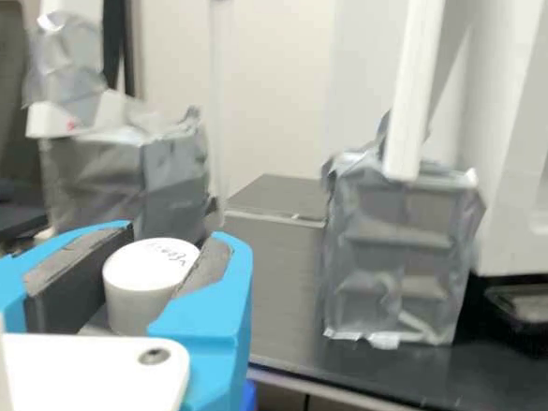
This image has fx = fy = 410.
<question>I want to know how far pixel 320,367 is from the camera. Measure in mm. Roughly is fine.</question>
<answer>246</answer>
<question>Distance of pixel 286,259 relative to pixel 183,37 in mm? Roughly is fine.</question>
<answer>856</answer>
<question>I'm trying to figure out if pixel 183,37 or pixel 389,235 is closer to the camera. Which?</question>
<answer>pixel 389,235</answer>
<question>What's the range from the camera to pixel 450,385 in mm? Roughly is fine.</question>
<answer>236</answer>
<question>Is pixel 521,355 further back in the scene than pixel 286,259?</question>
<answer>No.</answer>
